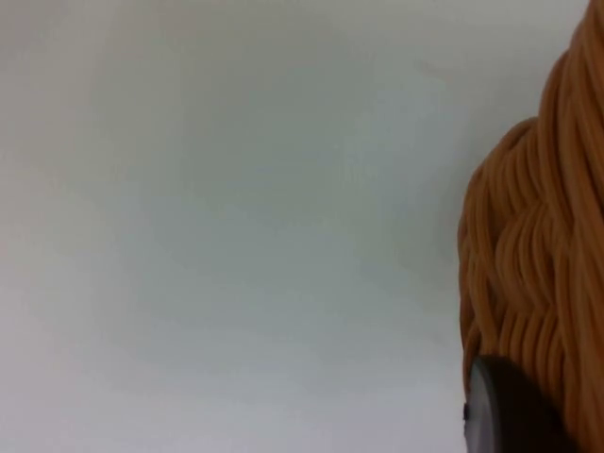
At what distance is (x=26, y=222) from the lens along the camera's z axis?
0.297m

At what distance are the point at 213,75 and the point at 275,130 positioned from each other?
0.048m

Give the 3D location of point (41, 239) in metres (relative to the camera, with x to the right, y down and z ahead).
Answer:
(-0.135, 0.001, 0.298)

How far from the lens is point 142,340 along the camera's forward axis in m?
0.310

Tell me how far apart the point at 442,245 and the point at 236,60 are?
7.04 inches

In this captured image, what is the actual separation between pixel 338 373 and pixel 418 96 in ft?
0.636

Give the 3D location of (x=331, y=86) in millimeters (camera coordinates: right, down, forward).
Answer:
(17, -97, 374)

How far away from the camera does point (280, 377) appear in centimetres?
33.6

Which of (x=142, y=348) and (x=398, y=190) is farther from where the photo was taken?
(x=398, y=190)

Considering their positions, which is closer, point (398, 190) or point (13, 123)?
point (13, 123)

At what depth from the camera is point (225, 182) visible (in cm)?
33.9

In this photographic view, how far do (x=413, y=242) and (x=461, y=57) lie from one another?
0.467 ft

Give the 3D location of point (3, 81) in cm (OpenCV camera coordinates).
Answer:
(-15.6, -8.0, 30.2)

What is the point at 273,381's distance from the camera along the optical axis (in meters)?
0.334

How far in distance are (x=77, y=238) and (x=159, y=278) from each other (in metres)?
0.047

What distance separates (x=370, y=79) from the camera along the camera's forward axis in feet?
1.266

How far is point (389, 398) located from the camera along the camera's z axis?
0.362 metres

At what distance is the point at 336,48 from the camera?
1.245 feet

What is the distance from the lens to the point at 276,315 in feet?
1.115

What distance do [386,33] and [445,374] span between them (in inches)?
9.12
